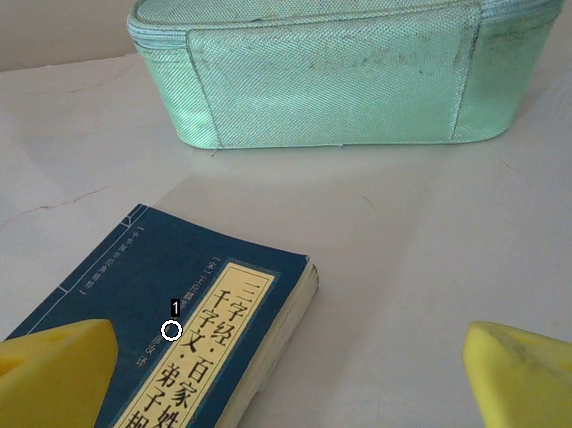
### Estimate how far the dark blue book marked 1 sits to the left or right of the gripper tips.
0.054 meters to the left

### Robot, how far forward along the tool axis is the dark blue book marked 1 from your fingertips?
0.049 meters

